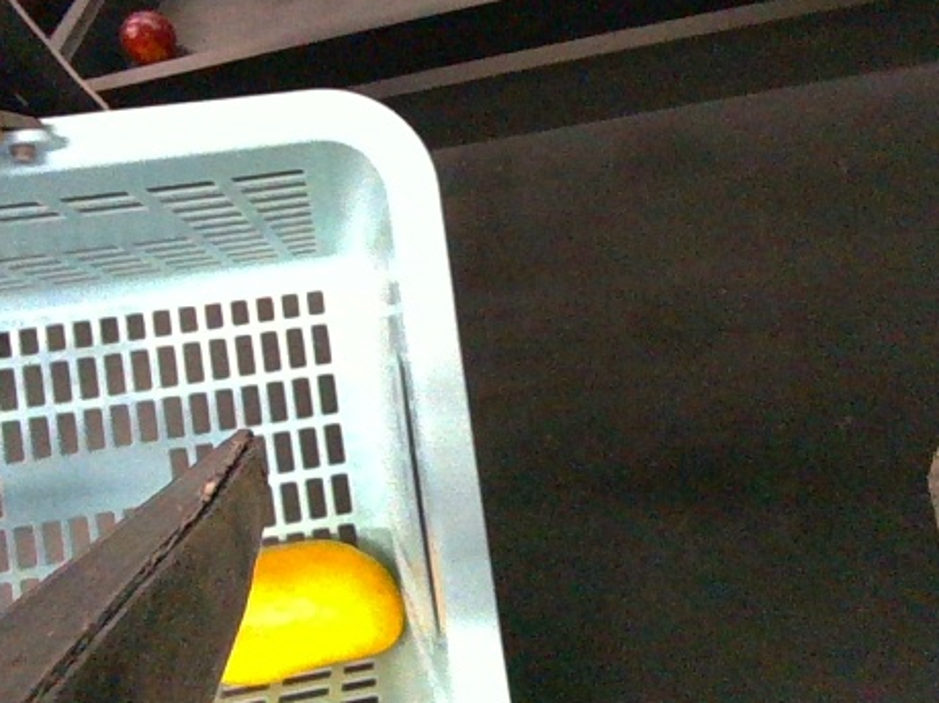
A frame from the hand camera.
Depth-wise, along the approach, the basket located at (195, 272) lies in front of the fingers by 29.4 cm.
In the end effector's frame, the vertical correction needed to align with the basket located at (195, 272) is 14.8 cm down.
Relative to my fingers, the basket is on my left.
